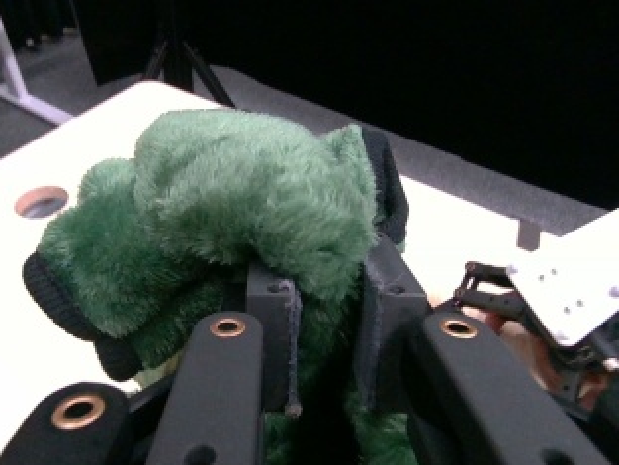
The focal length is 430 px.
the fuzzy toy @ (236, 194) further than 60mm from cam yes
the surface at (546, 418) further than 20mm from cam yes
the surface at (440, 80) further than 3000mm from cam no
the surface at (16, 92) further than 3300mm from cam no
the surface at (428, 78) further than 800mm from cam yes
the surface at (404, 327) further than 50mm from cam yes
